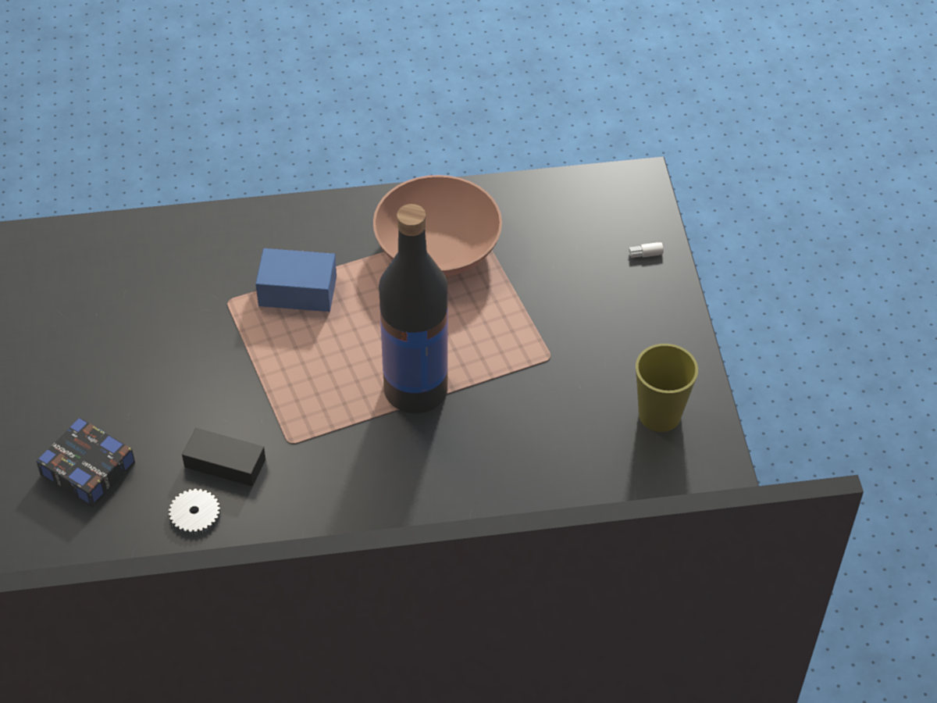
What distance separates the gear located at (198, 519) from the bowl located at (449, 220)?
My estimate is 0.53 m.

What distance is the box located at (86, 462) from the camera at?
The box located at (86, 462) sits about 2.06 m away.

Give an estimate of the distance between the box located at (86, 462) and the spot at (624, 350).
approx 0.65 m

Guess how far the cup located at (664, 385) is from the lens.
The depth is 2.13 m.

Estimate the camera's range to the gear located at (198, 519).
The depth is 2.03 m.

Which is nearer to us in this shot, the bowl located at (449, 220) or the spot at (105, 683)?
I'd say the spot at (105, 683).

